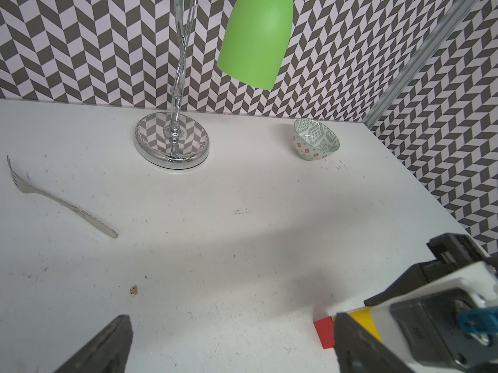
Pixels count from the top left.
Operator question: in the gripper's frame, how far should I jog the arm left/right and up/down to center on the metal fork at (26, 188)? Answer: left: 26.7 cm, down: 3.1 cm
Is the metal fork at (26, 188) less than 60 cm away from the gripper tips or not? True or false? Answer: true
